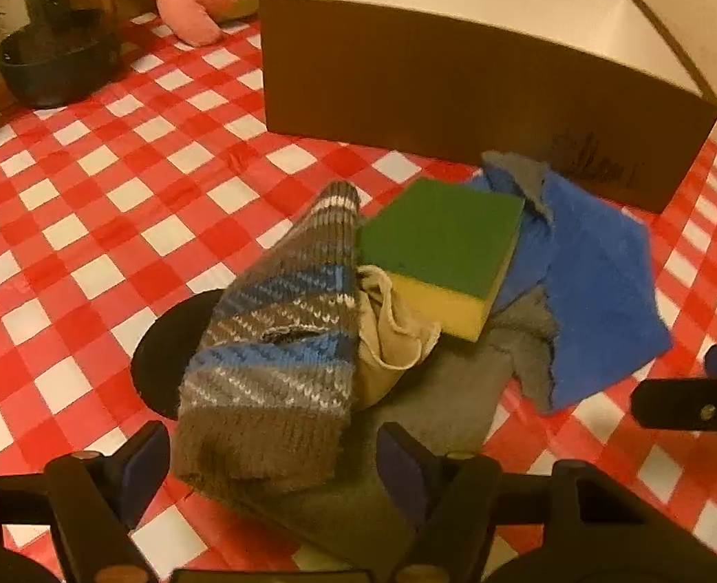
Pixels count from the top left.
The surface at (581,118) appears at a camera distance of 32.7 centimetres.
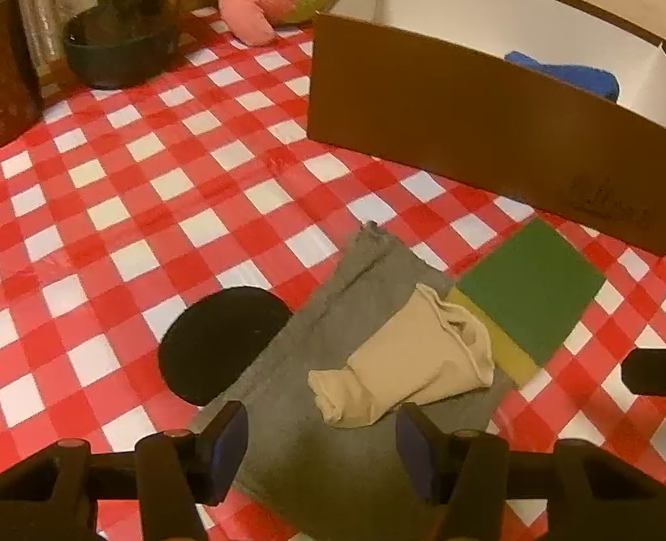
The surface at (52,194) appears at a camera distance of 33.6 centimetres.
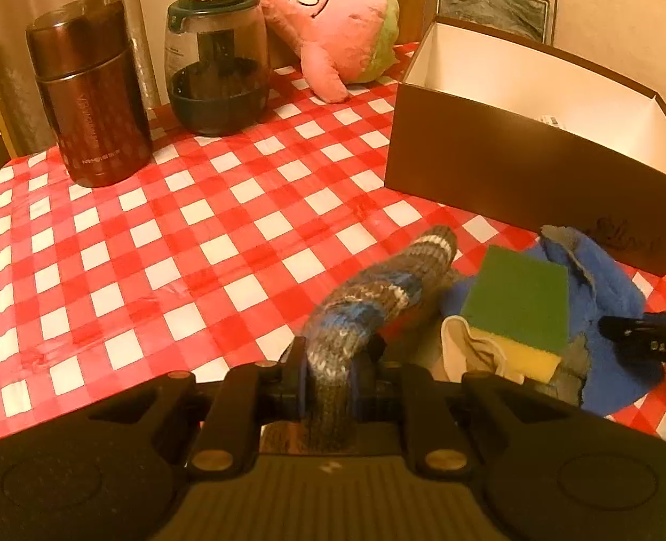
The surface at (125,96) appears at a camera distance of 34.0 centimetres.
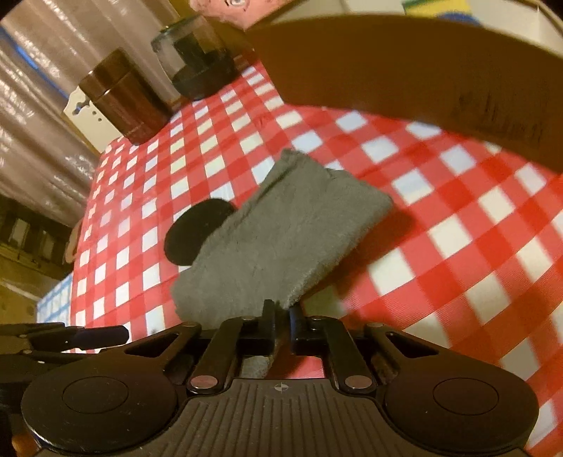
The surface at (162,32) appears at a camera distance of 30.6 centimetres.
